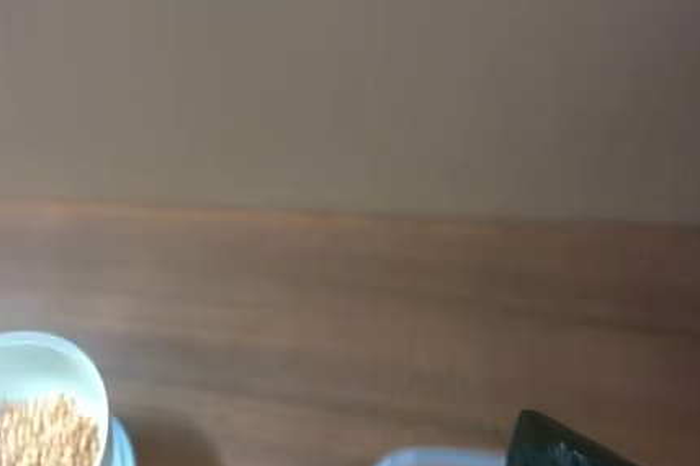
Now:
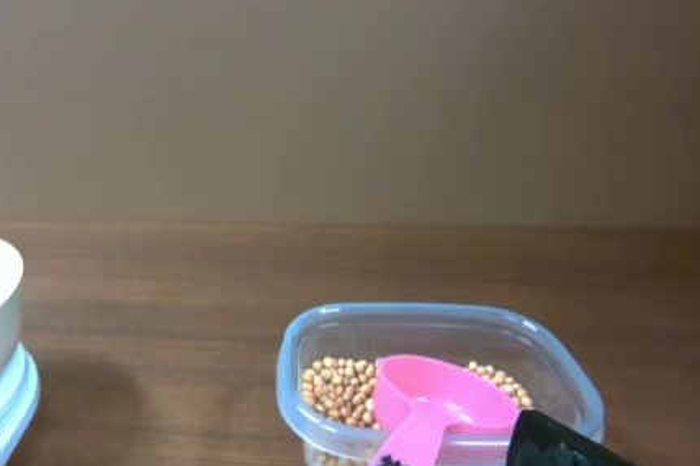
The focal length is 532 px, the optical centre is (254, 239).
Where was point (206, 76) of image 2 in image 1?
[277, 73]
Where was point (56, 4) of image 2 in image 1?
[96, 0]
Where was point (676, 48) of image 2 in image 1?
out of view
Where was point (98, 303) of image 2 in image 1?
[179, 341]
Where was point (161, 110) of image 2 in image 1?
[227, 107]
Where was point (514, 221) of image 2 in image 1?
[635, 216]
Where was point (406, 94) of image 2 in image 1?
[523, 89]
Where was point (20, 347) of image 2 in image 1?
[114, 446]
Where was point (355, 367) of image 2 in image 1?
out of view
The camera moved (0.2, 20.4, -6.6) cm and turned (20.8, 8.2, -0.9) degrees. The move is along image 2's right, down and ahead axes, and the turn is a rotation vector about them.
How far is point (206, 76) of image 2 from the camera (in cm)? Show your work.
Match in image 1: (277, 73)
Lens distortion: small
Corrected for the turn = (277, 73) rotated by (-20.8, -8.2, 0.9) degrees = (202, 271)
Disparity in y = 271 - 76 = 195 px
Pixels from centre = 271 - 239 = 32 px
Depth = (focal length * move down - pixels from centre * move ahead) / disparity = (532 * 20.4 - 32 * (-6.6)) / 195 = (10852.8 - (-211.2)) / 195 = 11064 / 195 = 56.7 cm
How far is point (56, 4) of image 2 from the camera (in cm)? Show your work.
Match in image 1: (96, 0)
Lens distortion: small
Corrected for the turn = (96, 0) rotated by (-20.8, -8.2, 0.9) degrees = (29, 199)
Disparity in y = 199 - 4 = 195 px
Pixels from centre = 199 - 239 = -40 px
Depth = (focal length * move down - pixels from centre * move ahead) / disparity = (532 * 20.4 - (-40) * (-6.6)) / 195 = (10852.8 - 264) / 195 = 10588.8 / 195 = 54.3 cm
